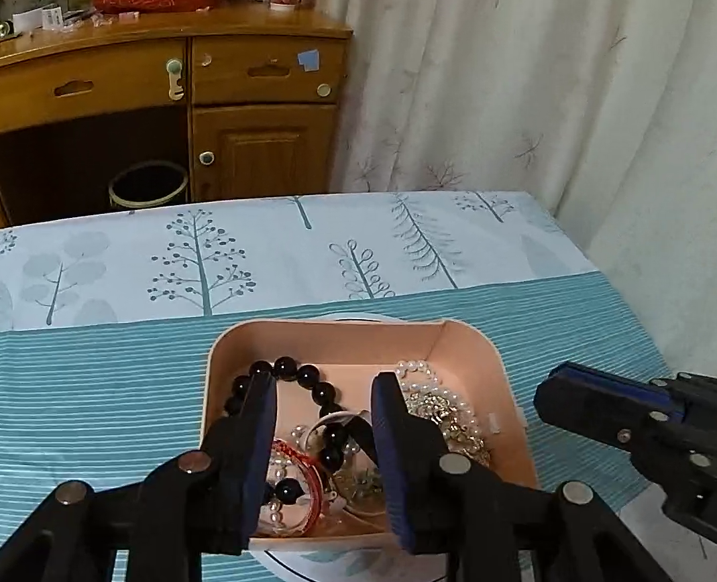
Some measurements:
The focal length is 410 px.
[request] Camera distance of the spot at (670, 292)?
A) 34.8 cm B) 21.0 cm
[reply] A
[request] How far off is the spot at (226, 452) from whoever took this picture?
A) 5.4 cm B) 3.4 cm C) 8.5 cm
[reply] C
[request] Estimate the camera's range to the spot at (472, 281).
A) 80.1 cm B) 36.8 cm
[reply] B
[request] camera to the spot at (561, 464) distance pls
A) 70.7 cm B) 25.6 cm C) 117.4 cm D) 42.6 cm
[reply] B
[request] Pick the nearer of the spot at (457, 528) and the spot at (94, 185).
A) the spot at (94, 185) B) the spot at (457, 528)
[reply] B
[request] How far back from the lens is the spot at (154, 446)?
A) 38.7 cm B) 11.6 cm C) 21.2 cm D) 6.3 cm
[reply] C
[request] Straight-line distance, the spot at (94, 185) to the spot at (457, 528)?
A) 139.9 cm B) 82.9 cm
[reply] A
